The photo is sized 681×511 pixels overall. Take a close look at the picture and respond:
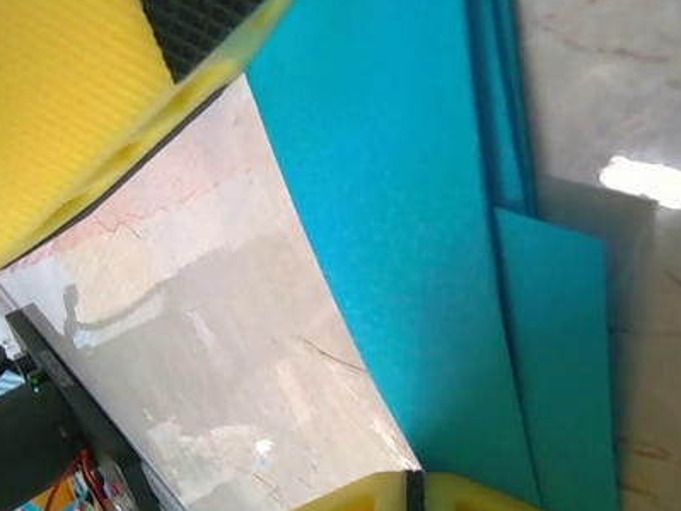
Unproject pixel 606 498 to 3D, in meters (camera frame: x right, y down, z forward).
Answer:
(0.027, 0.024, 0.065)

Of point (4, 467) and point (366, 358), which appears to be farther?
point (4, 467)

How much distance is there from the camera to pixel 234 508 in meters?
0.212

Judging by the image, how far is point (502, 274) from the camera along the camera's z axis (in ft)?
0.203

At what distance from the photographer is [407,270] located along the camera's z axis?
73mm

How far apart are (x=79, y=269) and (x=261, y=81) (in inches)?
6.94

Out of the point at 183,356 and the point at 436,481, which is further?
the point at 183,356

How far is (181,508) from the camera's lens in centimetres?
30.0

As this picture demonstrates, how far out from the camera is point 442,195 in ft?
0.207

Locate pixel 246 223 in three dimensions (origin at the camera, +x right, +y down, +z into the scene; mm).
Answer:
(-15, -5, 108)

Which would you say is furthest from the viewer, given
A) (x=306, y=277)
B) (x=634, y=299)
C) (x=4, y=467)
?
(x=4, y=467)

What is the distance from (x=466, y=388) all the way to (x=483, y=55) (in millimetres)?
38

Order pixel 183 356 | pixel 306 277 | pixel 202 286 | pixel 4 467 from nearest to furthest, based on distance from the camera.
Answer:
pixel 306 277 → pixel 202 286 → pixel 183 356 → pixel 4 467

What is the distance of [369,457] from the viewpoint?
0.361 ft

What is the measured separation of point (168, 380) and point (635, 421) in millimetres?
166

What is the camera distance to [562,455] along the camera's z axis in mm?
67

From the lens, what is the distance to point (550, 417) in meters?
0.066

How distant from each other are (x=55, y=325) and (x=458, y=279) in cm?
33.8

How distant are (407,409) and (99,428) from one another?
12.24 inches

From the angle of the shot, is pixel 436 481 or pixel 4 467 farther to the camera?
pixel 4 467

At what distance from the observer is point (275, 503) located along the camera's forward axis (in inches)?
6.68

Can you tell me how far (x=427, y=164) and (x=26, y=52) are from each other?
0.127 ft

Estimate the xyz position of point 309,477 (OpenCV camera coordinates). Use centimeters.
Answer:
(-0.6, 4.6, 13.9)
